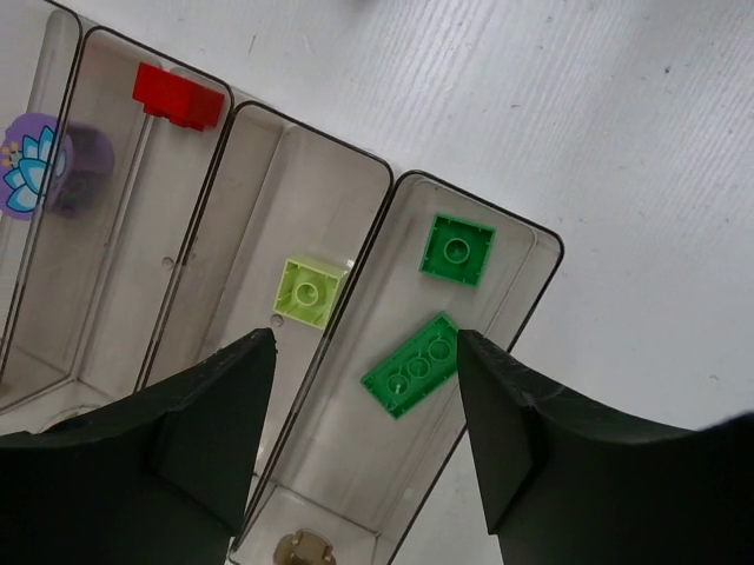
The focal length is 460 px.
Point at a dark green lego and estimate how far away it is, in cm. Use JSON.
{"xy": [460, 244], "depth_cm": 23.6}
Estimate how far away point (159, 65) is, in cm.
25.9
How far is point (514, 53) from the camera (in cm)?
23.4
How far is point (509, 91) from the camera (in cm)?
23.8
